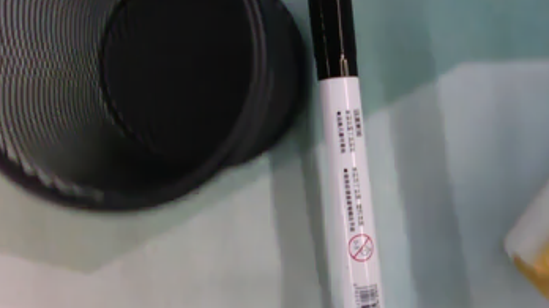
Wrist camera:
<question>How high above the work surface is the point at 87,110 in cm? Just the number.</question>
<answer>2</answer>
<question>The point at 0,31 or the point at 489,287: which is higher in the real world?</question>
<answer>point at 0,31</answer>
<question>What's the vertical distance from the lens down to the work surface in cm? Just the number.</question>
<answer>31</answer>
